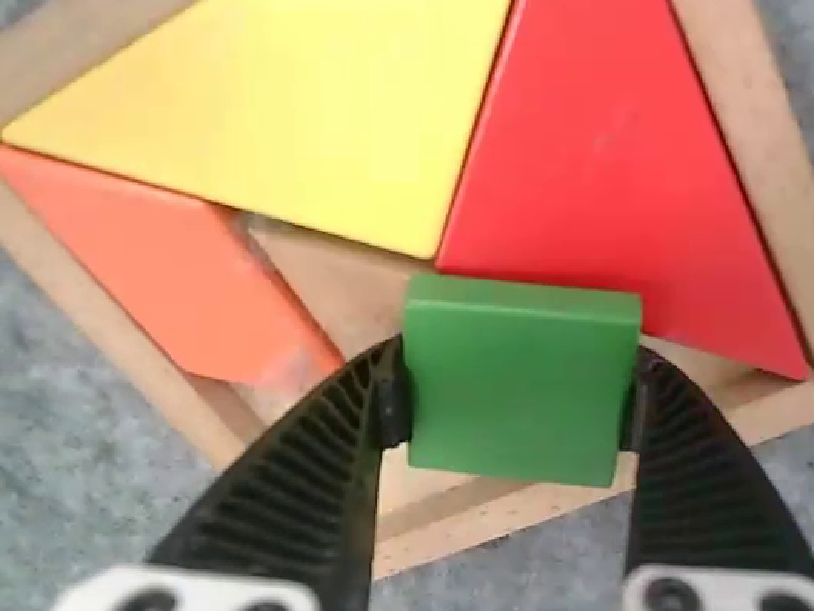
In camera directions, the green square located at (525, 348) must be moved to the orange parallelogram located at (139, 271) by 6.6 centimeters left, 1.2 centimeters up and 1.1 centimeters forward.
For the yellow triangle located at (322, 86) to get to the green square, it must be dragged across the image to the right.
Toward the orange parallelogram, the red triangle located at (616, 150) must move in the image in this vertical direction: down.
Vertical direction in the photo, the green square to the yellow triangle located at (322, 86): up.
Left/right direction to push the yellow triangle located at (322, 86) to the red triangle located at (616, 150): right.
